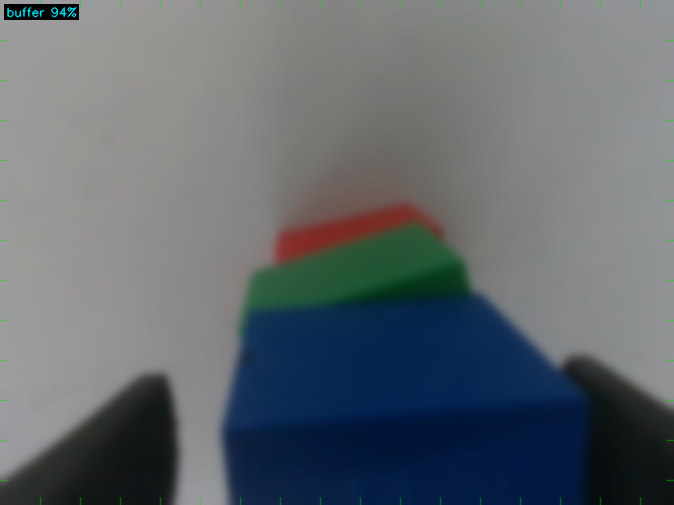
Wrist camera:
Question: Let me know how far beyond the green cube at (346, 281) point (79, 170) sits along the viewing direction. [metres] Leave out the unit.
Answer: 0.052

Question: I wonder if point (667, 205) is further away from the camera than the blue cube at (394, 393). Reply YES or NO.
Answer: YES

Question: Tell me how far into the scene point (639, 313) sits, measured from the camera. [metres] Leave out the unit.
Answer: 0.233

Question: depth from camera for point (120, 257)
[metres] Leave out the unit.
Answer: 0.217

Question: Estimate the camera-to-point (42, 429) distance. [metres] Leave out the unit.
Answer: 0.228

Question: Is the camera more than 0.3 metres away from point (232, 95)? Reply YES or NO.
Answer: NO

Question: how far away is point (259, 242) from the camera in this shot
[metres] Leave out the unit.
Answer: 0.219

